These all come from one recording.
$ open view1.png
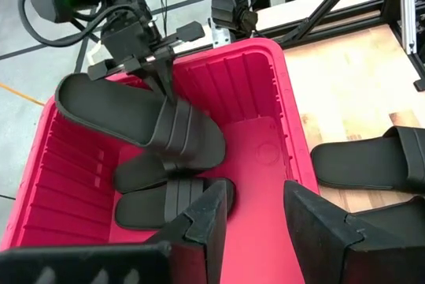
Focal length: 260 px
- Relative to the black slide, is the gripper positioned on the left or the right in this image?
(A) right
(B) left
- (B) left
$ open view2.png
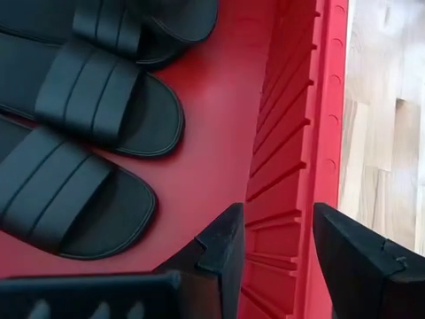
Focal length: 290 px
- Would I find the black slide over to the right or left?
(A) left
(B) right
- (A) left
